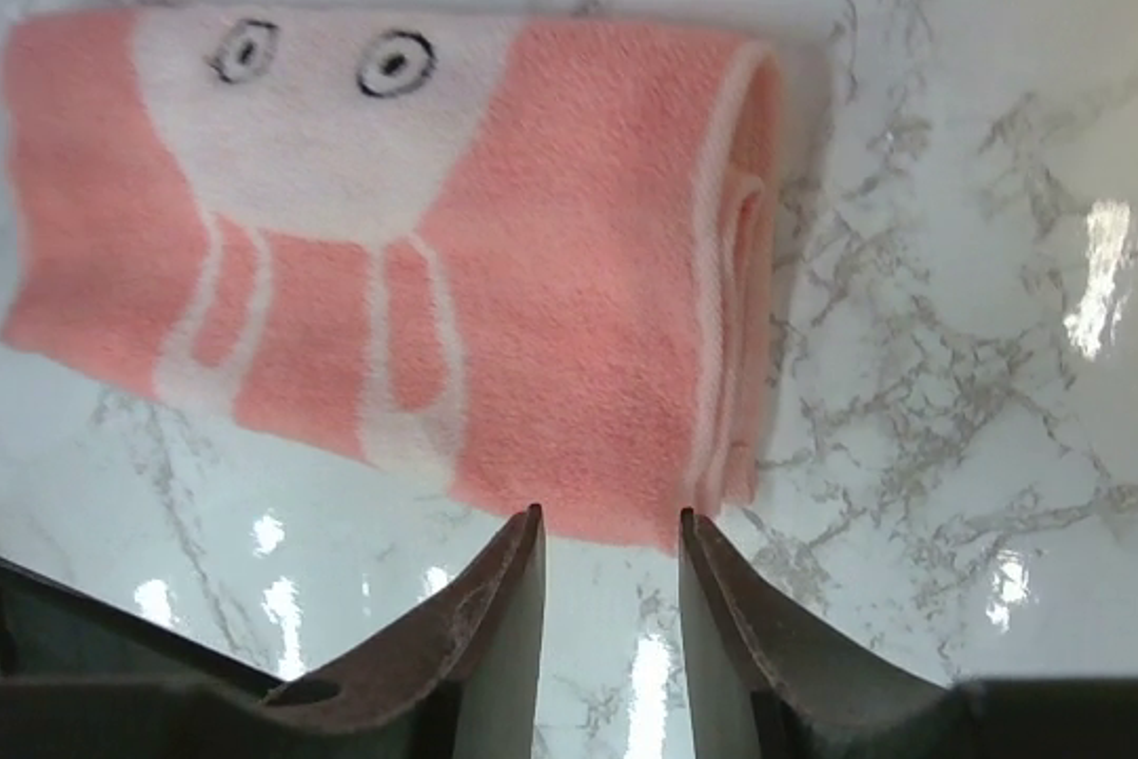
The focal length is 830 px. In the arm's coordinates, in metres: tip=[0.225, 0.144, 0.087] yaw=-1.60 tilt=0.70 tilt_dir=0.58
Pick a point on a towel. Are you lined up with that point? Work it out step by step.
Towel: at (447, 249)
Spot straight below the gripper: (705, 443)
Gap right in the picture ≈ -0.069 m
Gap up in the picture ≈ 0.042 m
Picture right, in the arm's axes = (cos(yaw), sin(yaw)) = (cos(-1.60), sin(-1.60)) = (-0.029, -1.000)
Picture up, in the arm's axes = (-sin(yaw), cos(yaw)) = (1.000, -0.029)
Move = gap right × picture right + gap up × picture up = -0.069 × (-0.029, -1.000) + 0.042 × (1.000, -0.029) = (0.044, 0.068) m
Goal = tip + move = (0.225, 0.144) + (0.044, 0.068) = (0.269, 0.212) m
Length of the move = √(0.044² + 0.068²) = 0.081 m
Lined up (within 0.02 m)? 0.081 ≥ 0.02, so no
